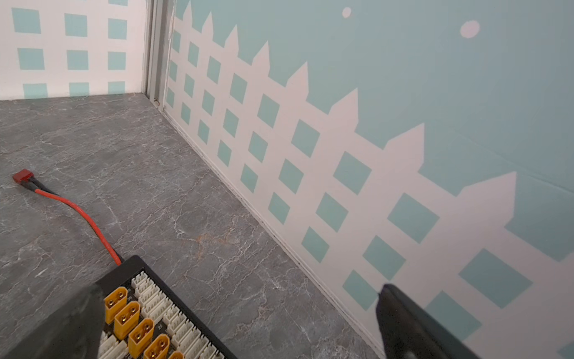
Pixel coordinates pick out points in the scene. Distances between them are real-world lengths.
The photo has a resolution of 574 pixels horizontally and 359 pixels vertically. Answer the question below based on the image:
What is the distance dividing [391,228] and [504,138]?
0.106 m

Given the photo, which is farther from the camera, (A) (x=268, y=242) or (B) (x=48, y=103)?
(B) (x=48, y=103)

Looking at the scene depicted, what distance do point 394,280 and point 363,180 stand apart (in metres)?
0.089

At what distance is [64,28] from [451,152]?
0.500 m

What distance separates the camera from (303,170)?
32.3cm

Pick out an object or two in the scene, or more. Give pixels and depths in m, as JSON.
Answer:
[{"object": "connector board", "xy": [177, 338], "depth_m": 0.184}]

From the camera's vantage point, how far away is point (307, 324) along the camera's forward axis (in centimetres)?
25.6

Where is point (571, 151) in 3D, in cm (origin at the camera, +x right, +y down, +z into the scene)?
(16.1, -1.7, 19.0)

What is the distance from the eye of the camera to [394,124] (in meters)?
0.248

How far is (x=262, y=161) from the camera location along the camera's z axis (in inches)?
14.38

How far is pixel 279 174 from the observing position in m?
0.350

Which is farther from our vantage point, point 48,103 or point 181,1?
point 181,1

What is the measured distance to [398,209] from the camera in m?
0.265

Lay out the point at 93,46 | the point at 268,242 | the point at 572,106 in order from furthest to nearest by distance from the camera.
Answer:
the point at 93,46 > the point at 268,242 > the point at 572,106

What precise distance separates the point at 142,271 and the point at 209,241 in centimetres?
7.7

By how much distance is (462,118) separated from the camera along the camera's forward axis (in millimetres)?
218

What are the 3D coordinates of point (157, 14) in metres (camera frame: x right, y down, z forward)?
(-0.216, -0.257, 0.417)

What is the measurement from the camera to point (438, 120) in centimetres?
22.8
